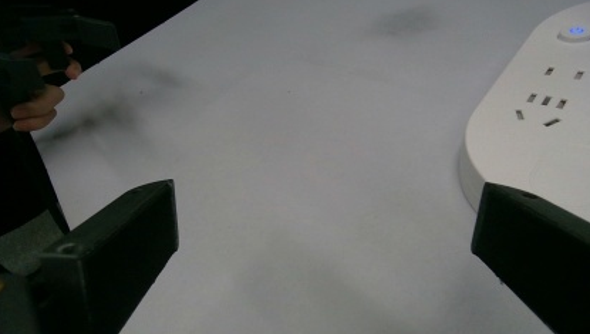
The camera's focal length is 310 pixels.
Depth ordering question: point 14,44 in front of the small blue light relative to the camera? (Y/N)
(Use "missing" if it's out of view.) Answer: N
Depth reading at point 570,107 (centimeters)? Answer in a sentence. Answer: In camera coordinates, point 570,107 has a depth of 15.0 centimeters.
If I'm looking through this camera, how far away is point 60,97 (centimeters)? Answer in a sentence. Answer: The depth of point 60,97 is 31.6 centimeters.
